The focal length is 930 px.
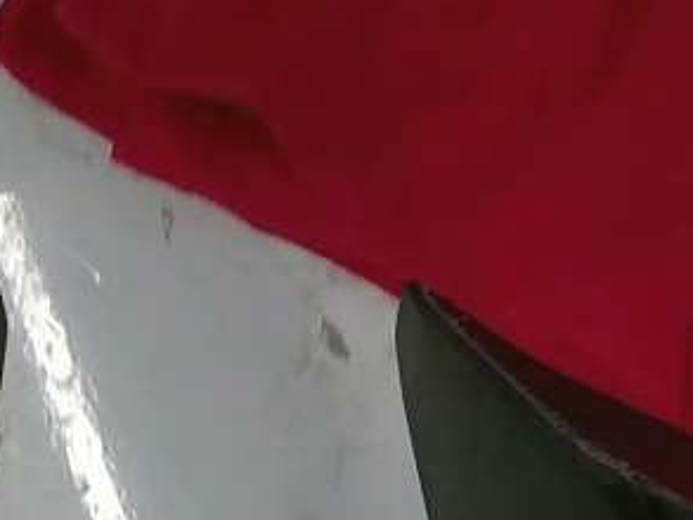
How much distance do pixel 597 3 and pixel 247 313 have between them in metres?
0.12

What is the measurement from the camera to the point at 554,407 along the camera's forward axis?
0.10m

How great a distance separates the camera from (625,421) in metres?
0.10

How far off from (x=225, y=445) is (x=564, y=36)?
0.460 feet

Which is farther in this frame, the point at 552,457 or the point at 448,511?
the point at 448,511

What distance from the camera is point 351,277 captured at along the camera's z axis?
250mm

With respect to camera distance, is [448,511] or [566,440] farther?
[448,511]

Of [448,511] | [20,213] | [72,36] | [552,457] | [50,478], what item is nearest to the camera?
[552,457]

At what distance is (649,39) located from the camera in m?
0.23

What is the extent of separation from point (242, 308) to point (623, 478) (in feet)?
0.58

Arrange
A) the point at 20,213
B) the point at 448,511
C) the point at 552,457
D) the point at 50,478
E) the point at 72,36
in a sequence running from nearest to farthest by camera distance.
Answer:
the point at 552,457 → the point at 448,511 → the point at 72,36 → the point at 20,213 → the point at 50,478

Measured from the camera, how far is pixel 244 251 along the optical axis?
0.808ft

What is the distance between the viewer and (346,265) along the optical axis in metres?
0.24

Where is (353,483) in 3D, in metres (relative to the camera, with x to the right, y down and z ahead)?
(0.001, 0.062, 0.266)

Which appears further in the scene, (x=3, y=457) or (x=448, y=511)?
(x=3, y=457)

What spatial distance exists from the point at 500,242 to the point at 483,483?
0.13 meters

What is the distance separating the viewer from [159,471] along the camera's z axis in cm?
26.3

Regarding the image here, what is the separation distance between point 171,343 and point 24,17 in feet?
0.31

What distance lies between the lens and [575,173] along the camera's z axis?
0.776 ft

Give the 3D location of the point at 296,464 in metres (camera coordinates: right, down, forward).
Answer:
(-0.015, 0.057, 0.264)

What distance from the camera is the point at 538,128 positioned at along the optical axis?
0.761ft

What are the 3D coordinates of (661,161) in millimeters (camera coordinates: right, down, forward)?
(76, -24, 237)

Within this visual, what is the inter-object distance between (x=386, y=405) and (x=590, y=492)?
7.12 inches
